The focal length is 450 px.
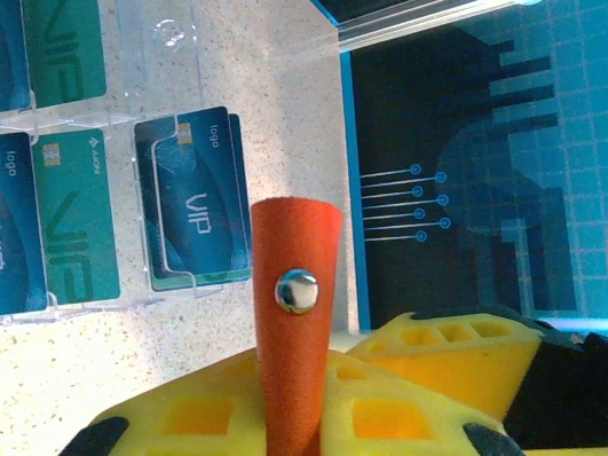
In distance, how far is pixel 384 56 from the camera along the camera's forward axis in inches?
30.44

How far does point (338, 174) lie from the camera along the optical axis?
680 millimetres

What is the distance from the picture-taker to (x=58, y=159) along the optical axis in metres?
0.215

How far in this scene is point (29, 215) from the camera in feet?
0.677

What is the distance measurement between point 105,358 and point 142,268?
9.4 cm

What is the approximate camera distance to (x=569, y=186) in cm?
64.4

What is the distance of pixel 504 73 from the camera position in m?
0.684

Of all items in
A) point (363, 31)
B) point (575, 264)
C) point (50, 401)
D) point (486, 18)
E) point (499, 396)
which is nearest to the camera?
point (499, 396)

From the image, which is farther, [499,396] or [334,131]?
[334,131]

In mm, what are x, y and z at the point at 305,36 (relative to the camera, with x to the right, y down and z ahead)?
(2, -270, 616)

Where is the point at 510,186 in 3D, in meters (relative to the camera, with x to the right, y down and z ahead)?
(0.311, -0.063, 0.680)

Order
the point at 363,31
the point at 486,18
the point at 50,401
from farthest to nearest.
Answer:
the point at 363,31, the point at 486,18, the point at 50,401

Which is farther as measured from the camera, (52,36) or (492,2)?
(492,2)

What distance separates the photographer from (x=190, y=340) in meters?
0.364

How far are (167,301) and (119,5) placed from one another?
21.2 centimetres

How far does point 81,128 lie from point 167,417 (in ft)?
0.632

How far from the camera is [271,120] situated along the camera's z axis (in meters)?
0.513

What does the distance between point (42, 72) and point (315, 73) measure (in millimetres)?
468

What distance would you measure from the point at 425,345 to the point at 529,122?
63.9 centimetres

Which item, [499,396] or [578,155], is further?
[578,155]

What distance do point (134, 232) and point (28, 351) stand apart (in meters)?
0.095

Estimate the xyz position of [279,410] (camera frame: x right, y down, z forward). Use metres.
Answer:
(-0.003, 0.026, 0.064)

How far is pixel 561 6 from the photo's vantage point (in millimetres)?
648
